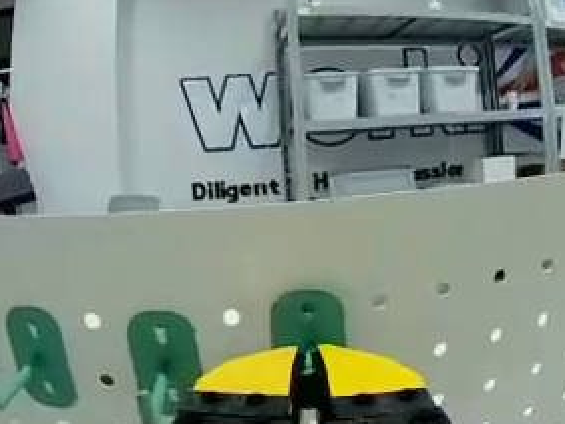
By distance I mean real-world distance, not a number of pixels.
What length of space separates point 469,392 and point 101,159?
2335 mm

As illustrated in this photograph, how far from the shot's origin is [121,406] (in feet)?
0.48

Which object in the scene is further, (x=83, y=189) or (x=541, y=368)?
(x=83, y=189)

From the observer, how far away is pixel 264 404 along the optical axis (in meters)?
0.09

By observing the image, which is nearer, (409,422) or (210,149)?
(409,422)

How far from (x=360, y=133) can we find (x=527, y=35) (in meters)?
1.33

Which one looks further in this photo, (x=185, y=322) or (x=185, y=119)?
(x=185, y=119)

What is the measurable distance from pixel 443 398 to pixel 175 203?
8.154 feet

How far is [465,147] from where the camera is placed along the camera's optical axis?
8.750ft

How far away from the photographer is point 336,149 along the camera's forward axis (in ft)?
8.48

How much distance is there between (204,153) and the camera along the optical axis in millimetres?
2509

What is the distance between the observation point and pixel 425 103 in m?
2.05

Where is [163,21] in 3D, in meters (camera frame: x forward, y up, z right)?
(2.376, 1.163, -0.753)

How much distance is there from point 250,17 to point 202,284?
260.3cm

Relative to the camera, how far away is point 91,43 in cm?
209.9

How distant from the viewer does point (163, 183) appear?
8.232 ft

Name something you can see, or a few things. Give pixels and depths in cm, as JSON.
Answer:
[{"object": "shelf rack", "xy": [419, 119], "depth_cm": 201.4}]

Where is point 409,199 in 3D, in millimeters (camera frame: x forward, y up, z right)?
(144, 4, 44)
